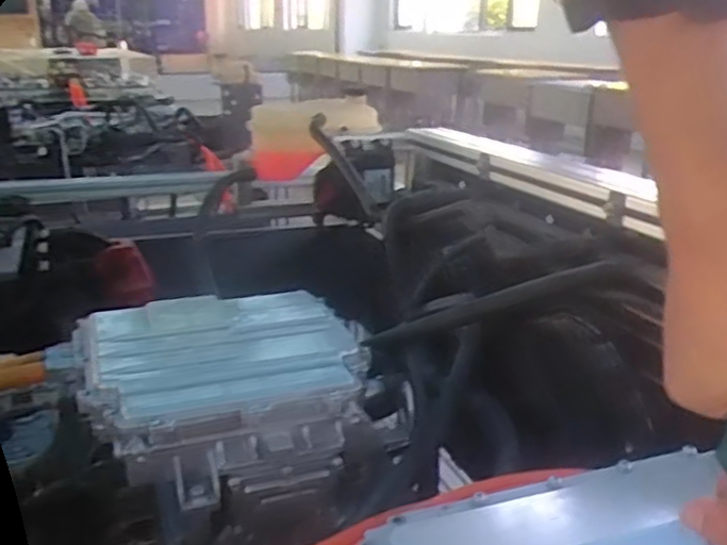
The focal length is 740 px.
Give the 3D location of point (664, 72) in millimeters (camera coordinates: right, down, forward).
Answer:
(95, -63, 234)

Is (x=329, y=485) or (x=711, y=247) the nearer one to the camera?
(x=711, y=247)

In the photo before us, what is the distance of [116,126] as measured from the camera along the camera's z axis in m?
2.519

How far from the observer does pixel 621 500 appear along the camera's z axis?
0.483m

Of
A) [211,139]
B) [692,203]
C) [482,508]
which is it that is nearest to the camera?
[692,203]

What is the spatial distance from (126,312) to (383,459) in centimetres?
32.7

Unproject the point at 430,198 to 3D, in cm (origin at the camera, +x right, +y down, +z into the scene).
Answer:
(9.6, -10.6, 106.0)

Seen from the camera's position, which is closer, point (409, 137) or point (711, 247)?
point (711, 247)

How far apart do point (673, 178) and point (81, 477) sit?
0.725 metres

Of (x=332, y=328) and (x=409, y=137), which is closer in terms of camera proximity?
(x=332, y=328)

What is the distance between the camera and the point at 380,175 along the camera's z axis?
1.293m

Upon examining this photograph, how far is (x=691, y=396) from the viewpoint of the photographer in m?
0.304

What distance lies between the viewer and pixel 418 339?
0.842 meters

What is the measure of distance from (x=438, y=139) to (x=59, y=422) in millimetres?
785

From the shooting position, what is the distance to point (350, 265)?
1.674 meters

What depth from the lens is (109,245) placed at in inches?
60.31

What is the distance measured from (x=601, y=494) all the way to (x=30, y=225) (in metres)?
1.035

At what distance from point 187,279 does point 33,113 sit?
40.34 inches

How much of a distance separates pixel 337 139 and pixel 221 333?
605mm

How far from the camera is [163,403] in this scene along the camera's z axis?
64.1cm

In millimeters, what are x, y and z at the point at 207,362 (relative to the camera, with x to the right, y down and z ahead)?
(-149, 85, 706)

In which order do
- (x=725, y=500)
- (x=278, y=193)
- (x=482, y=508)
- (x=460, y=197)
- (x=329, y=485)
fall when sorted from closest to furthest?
(x=725, y=500) < (x=482, y=508) < (x=329, y=485) < (x=460, y=197) < (x=278, y=193)

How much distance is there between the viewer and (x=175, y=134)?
2.531 m
